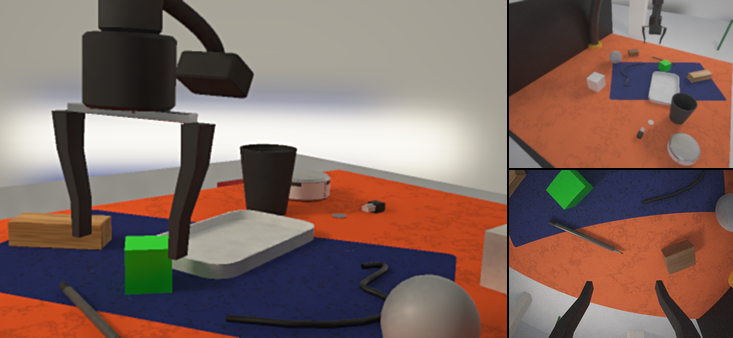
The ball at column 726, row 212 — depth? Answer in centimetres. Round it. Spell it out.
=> Twelve centimetres.
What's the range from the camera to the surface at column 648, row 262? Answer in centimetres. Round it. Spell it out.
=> Twenty-two centimetres.
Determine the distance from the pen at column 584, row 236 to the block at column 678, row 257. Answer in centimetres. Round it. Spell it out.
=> Sixteen centimetres.
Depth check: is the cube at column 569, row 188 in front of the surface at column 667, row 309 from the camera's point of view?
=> No.
